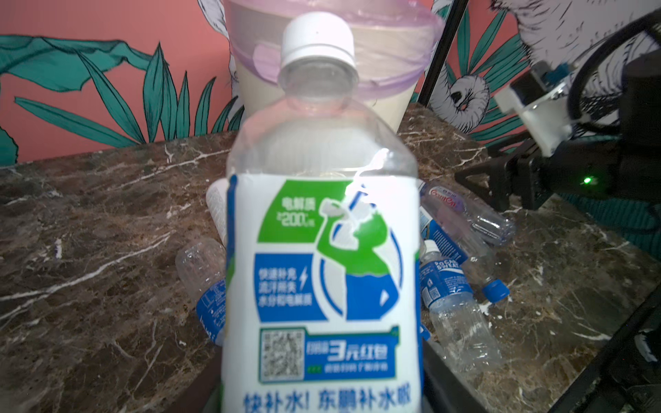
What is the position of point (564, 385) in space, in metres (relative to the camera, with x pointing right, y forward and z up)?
(0.310, 0.299, -0.224)

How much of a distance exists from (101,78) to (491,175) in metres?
0.72

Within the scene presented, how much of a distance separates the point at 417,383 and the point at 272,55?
0.25 metres

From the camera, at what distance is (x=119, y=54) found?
1.517 feet

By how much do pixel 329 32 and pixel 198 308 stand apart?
0.30 m

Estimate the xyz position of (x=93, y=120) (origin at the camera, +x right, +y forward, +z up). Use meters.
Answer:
(-0.502, 0.506, 0.160)

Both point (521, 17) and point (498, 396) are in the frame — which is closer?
point (498, 396)

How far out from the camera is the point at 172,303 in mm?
319

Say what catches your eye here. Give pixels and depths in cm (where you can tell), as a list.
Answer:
- cream ribbed bin [250, 93]: 27.4 cm
- clear plastic bottle [322, 250]

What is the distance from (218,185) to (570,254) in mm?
660

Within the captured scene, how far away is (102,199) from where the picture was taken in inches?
16.72

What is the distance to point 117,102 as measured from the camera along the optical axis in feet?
1.66

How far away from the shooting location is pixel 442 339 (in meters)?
0.31

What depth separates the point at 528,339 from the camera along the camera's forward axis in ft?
1.09

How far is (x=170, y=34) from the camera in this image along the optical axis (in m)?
0.48

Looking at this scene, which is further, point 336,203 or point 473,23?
point 473,23

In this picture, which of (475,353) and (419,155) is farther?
(419,155)

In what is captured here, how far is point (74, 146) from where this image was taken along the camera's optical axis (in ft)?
1.70
